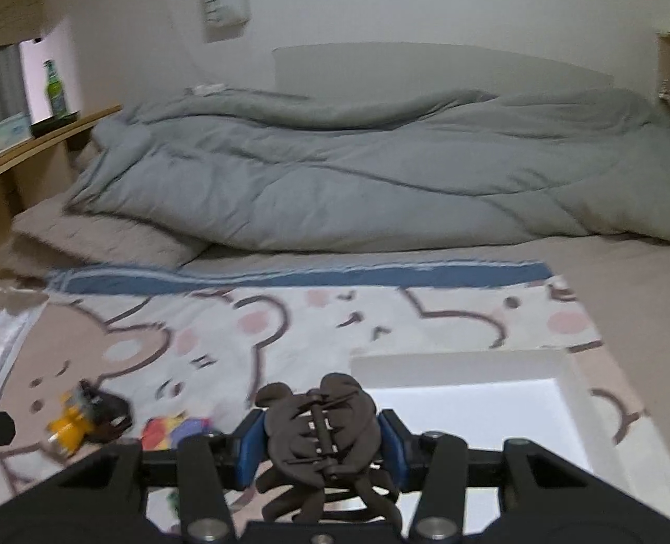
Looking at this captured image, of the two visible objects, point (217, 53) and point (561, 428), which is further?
point (217, 53)

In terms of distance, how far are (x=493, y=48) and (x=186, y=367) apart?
4.080 feet

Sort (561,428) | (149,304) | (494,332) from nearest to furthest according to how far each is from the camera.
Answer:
(561,428) < (494,332) < (149,304)

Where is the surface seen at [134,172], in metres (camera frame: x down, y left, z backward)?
(-0.211, 0.397, -0.695)

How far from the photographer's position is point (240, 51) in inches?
42.60

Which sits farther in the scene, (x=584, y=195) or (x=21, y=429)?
(x=584, y=195)

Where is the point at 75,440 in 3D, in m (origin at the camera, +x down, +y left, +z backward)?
(0.199, 0.324, -0.373)

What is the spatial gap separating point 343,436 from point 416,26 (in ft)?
4.13

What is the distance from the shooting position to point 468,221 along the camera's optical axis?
73.9 cm

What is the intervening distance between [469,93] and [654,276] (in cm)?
70.1

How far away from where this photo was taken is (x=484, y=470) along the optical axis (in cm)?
8.0

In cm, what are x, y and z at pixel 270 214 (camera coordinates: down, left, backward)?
(-11.5, 12.5, -75.5)

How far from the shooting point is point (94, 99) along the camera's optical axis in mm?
1137

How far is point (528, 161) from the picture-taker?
2.473 ft

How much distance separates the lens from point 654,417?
356mm

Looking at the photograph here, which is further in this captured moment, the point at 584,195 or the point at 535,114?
the point at 535,114

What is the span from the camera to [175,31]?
103.5 cm

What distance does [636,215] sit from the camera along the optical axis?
2.322 feet

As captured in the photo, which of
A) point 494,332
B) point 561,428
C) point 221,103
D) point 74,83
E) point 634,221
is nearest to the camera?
point 561,428

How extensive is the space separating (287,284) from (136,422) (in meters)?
0.32

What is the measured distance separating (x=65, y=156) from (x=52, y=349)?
660mm

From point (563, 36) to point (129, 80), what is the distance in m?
1.49

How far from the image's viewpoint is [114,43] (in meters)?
1.03
